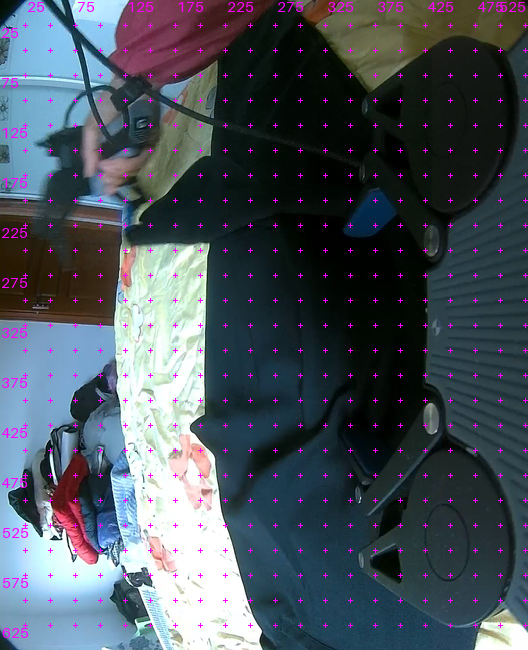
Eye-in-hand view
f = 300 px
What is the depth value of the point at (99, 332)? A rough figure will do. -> 2.3m.
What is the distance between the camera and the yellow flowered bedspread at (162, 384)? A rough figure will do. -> 0.4m.
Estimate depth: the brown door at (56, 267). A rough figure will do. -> 2.1m.
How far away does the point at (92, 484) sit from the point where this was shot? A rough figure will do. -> 1.4m.
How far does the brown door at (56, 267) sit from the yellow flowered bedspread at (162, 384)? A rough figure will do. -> 2.4m.
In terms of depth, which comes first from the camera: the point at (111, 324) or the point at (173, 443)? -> The point at (173, 443).
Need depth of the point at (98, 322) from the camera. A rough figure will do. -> 2.3m.
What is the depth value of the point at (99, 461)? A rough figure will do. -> 1.6m.
